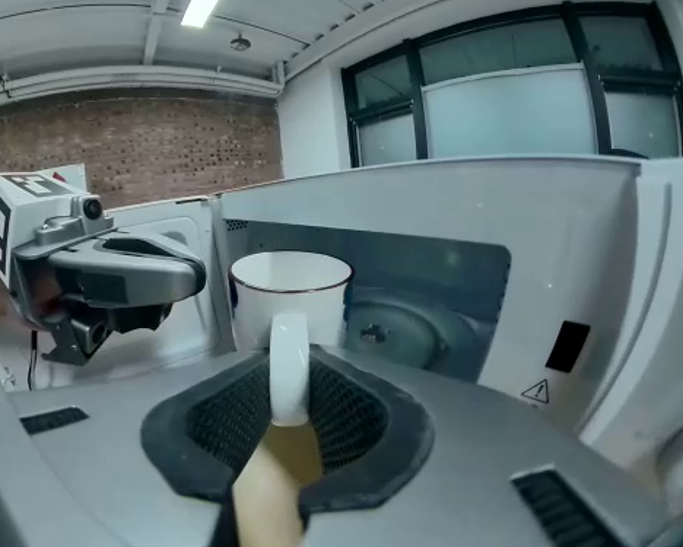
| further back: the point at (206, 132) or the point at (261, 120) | The point at (261, 120). |
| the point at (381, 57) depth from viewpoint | 1.98 m. |
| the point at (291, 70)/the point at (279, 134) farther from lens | The point at (279, 134). |
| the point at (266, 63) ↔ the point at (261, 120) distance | 0.86 m. |
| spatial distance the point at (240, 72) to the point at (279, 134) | 1.16 m. |
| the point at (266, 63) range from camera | 2.15 m. |
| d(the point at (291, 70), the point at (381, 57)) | 1.28 m. |
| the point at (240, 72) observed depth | 2.18 m. |
